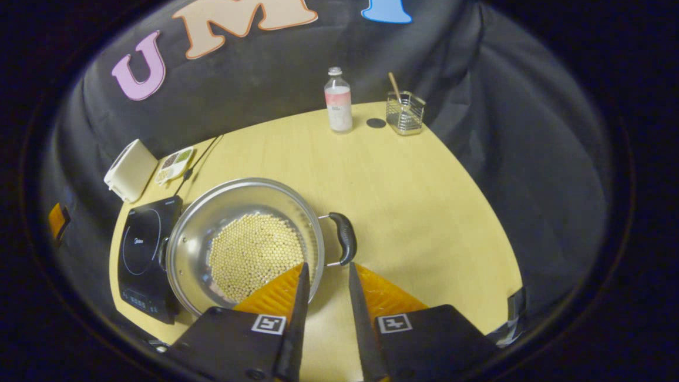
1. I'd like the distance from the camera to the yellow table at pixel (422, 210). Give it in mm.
328 mm.
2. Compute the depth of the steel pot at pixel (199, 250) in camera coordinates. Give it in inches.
11 in.
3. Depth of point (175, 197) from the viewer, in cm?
33 cm.
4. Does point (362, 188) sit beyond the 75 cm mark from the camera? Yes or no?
No.
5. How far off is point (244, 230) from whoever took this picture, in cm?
32 cm.
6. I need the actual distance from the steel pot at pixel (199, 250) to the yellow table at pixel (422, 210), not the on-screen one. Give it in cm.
44 cm.
